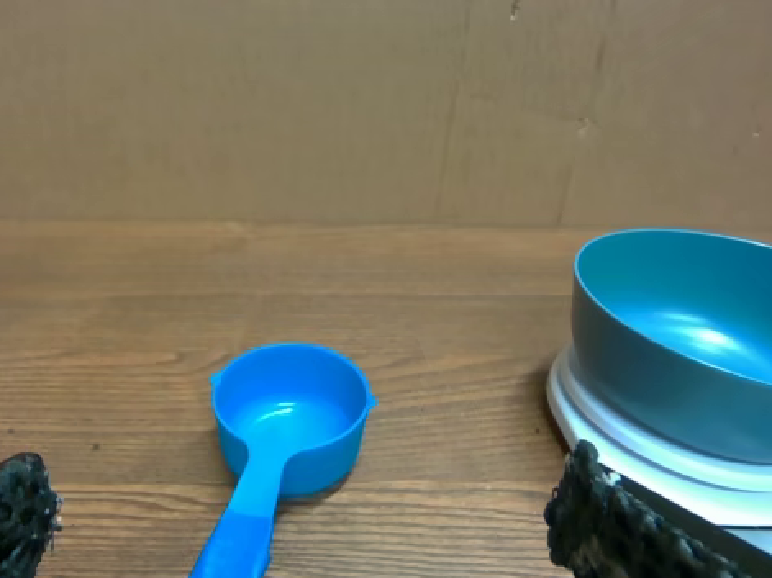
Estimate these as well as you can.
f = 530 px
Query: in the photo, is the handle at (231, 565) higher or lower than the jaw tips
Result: The handle at (231, 565) is lower in the photo.
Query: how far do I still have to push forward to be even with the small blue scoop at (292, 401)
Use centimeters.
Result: 19.9 centimeters from the fingertips.
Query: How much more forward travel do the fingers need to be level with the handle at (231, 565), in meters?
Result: I'd say 0.066 meters.
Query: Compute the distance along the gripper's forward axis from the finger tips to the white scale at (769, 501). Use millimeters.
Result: The white scale at (769, 501) is 122 millimeters ahead.
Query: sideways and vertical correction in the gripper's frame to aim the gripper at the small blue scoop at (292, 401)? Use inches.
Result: You'd move 0.5 inches left and 5.3 inches down.
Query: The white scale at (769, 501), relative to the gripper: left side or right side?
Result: My answer: right.
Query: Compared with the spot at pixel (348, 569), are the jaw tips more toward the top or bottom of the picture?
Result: The jaw tips are closer to the top edge than the spot at pixel (348, 569).
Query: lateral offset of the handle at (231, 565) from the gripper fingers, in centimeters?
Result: Something like 3.1 centimeters left.
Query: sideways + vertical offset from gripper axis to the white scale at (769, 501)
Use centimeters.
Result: The gripper should go 22.9 centimeters right and 13.8 centimeters down.
